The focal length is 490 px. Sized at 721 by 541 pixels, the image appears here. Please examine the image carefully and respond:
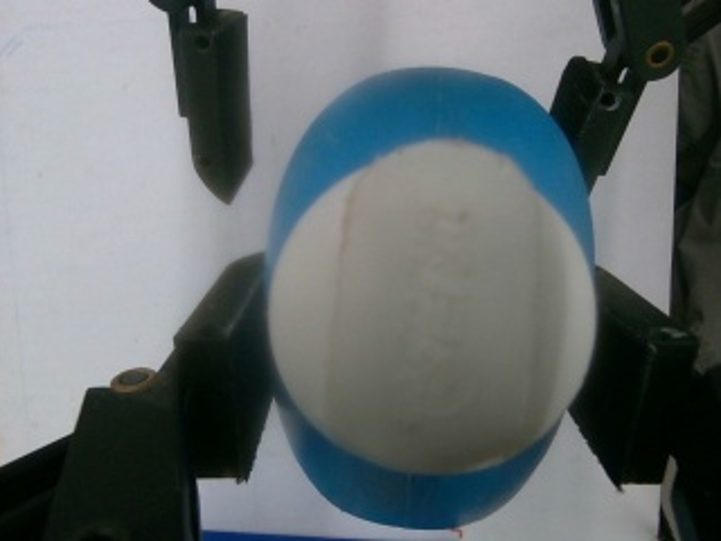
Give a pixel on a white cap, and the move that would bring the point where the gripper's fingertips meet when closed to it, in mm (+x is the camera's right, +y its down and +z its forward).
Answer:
(431, 305), offset (0, -3, -49)

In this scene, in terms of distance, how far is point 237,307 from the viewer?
0.08 metres

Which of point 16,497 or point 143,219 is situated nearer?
point 16,497

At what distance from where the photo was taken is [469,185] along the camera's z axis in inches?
2.47

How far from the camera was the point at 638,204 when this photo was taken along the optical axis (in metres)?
0.33

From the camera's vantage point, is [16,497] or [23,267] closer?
[16,497]

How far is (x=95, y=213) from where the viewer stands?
360 millimetres

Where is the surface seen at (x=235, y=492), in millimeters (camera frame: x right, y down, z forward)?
(-95, 169, 371)

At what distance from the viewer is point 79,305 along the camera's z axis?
36.7 cm

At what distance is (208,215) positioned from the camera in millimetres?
354

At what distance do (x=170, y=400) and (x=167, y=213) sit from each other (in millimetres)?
319

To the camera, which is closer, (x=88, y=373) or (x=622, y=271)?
(x=622, y=271)

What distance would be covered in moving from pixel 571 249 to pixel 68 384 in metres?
0.41

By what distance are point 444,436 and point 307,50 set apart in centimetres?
32.7

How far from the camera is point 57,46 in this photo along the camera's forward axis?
350 mm

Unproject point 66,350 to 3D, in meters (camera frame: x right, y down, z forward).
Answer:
(-0.224, 0.061, 0.371)

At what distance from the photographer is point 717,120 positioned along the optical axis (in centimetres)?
45.2
